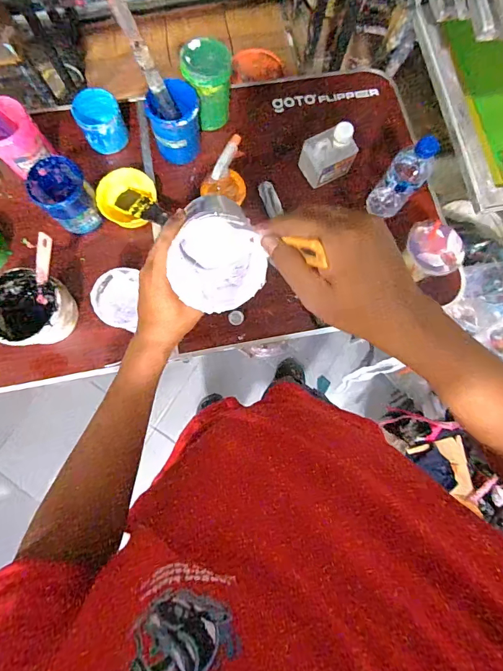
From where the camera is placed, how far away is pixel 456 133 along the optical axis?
2.448 feet

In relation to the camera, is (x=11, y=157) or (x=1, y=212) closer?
(x=11, y=157)

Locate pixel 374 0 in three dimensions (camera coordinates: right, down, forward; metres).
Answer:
(0.432, -1.180, 1.232)

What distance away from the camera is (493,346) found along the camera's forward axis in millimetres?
1116

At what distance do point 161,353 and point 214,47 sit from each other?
598 millimetres

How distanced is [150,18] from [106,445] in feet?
5.38

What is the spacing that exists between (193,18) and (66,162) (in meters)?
1.16

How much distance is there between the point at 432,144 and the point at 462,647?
601 millimetres

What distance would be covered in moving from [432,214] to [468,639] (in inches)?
26.44

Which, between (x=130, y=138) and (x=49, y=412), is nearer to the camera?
(x=130, y=138)

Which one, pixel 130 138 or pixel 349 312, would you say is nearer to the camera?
pixel 349 312

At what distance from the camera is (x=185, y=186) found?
32.46 inches

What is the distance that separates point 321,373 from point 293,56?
123.4 centimetres

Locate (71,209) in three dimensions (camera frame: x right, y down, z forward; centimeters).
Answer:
(-33.1, -23.5, 68.3)

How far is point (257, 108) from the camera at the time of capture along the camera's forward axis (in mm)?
921

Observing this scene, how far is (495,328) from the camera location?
109.1 centimetres

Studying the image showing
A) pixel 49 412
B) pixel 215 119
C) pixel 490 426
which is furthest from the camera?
pixel 49 412

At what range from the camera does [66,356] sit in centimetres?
77.5

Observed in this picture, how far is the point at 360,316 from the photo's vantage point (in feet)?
0.90

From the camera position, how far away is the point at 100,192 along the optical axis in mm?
735

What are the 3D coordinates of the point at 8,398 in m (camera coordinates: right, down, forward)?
(-0.785, 0.189, 1.284)

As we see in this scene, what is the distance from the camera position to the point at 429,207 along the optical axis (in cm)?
78.2

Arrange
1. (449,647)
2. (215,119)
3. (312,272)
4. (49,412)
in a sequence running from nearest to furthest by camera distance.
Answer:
(312,272)
(449,647)
(215,119)
(49,412)
